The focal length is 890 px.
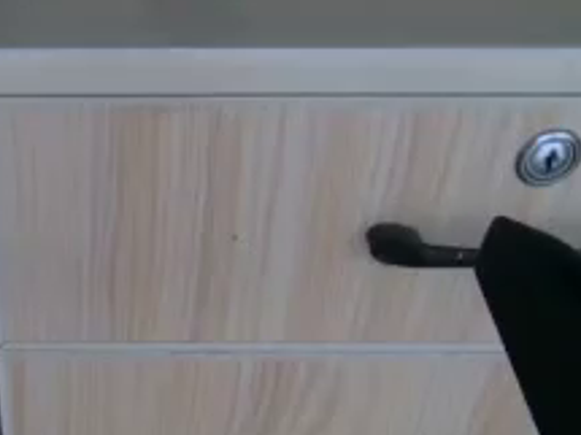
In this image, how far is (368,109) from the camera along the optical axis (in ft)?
0.998

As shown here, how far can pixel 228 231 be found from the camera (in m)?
0.322

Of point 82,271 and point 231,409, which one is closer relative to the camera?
point 82,271

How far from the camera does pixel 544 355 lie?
0.377 feet

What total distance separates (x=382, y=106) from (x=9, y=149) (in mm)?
121

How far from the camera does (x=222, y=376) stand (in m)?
0.374

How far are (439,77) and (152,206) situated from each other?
0.336 ft

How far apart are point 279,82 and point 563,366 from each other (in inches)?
7.90

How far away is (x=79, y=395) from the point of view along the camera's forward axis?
14.23 inches

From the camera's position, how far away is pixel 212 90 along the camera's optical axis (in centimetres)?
29.4

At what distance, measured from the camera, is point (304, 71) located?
0.300 meters

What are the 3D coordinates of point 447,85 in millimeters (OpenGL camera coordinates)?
(48, 42, -312)

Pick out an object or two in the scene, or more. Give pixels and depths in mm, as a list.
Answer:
- drawers [304, 193]: 320 mm

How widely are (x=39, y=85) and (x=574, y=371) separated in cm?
21.2

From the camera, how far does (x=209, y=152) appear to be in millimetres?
299

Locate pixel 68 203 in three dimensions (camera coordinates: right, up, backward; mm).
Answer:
(-76, 5, -298)
